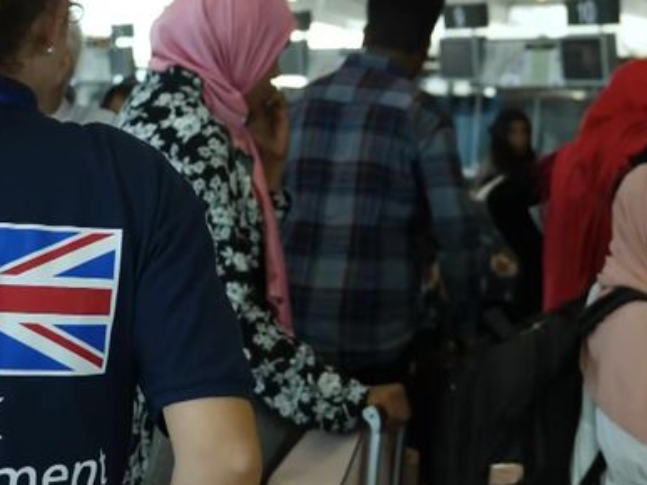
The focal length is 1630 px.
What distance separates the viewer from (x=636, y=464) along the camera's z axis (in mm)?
3215

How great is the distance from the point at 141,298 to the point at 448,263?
2.54m

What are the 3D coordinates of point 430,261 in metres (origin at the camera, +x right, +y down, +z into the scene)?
(0.27, 0.05, 4.17)

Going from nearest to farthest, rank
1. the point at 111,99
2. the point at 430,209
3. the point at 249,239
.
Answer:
the point at 249,239 → the point at 430,209 → the point at 111,99

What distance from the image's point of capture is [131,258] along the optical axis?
1.53 meters

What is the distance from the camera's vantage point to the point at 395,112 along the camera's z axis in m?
3.91

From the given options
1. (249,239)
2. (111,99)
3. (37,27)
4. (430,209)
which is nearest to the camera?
(37,27)

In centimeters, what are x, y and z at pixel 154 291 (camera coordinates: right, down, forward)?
(-16, 5, 153)

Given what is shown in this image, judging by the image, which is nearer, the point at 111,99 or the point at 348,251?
the point at 348,251

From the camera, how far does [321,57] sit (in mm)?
9090

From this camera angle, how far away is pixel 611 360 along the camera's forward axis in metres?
3.28

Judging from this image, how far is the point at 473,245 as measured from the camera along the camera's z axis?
390 cm

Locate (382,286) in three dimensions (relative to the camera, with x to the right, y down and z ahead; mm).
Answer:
(141, 106, 3922)

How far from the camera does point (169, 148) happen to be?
9.32ft

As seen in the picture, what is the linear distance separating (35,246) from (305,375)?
150cm

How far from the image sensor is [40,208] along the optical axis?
1494 mm

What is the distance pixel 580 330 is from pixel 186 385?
188cm

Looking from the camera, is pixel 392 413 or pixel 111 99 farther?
pixel 111 99

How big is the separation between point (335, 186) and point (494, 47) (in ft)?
22.3

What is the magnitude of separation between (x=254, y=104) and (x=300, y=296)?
0.93 metres

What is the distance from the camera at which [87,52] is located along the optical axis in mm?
8183

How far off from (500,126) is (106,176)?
6293mm
